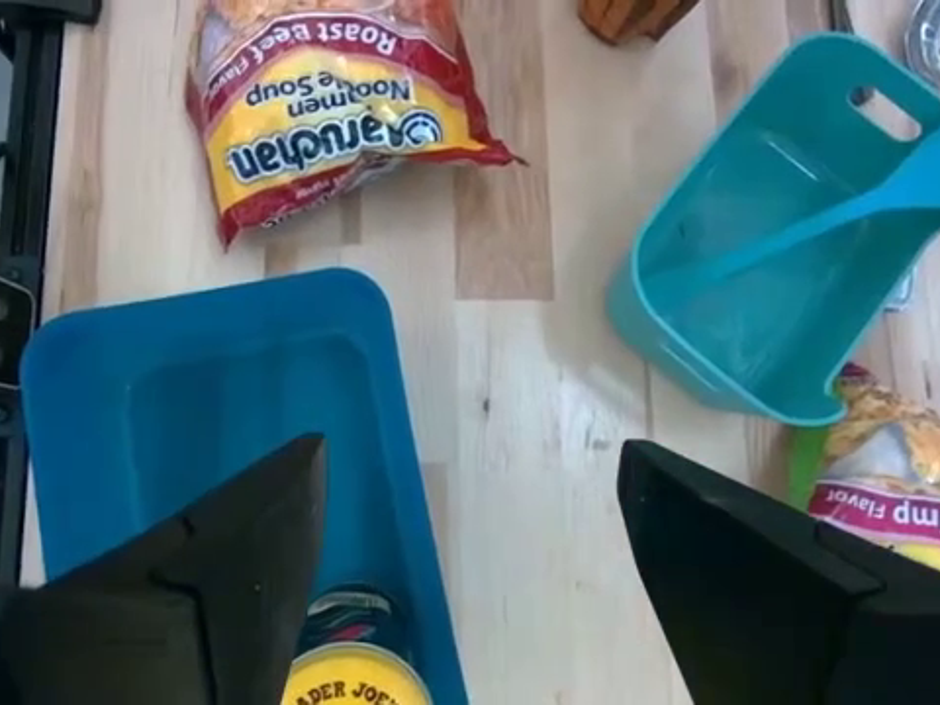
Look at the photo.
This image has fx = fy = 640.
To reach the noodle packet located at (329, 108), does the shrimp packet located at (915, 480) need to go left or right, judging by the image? left
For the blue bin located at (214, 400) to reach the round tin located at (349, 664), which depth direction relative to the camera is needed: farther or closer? closer
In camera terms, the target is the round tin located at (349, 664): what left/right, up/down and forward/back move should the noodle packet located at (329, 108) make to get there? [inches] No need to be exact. 1 to the right, 7 down, 3 back
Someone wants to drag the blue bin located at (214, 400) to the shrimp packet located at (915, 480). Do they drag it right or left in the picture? right
